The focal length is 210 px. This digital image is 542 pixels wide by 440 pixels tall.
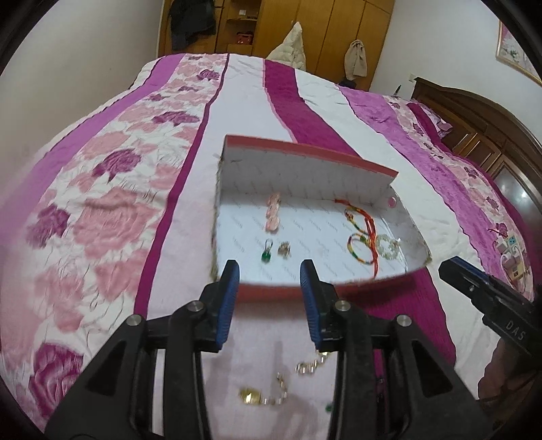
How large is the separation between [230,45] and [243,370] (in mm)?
2878

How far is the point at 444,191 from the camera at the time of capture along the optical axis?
50.9 centimetres

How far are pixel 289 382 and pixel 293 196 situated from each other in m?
0.246

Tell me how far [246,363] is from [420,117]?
1.721 m

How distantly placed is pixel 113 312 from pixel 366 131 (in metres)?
0.871

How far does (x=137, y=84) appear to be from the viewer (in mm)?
697

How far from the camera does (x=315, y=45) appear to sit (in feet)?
5.834

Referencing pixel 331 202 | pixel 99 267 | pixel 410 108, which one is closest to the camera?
pixel 99 267

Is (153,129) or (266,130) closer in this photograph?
(153,129)

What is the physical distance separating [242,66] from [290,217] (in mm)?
997

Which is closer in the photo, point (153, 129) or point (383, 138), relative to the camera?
point (153, 129)

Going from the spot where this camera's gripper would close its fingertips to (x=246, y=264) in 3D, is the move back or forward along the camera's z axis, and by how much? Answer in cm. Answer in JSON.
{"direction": "forward", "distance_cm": 8.3}

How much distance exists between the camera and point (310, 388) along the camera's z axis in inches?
5.30

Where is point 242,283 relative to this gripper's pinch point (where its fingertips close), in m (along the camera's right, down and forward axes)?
(-0.019, 0.016, 0.020)

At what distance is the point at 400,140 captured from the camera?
785mm

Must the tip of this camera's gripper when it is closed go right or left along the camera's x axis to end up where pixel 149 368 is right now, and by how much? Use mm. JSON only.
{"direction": "left", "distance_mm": 41}

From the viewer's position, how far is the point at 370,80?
2074 mm

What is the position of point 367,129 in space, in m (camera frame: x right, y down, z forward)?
(0.401, -0.347, 0.718)

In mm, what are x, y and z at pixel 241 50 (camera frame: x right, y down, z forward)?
(-318, -1996, 1919)

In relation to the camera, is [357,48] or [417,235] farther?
[357,48]

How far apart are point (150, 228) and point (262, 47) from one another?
251.7cm

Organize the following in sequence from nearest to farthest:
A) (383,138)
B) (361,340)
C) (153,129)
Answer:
(361,340)
(153,129)
(383,138)

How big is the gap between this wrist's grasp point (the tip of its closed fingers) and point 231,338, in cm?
8.4

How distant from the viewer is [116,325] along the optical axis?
0.434ft

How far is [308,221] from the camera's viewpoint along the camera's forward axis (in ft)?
0.915

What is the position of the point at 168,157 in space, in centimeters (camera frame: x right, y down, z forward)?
(-16.1, -9.5, 30.2)

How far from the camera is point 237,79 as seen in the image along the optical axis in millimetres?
812
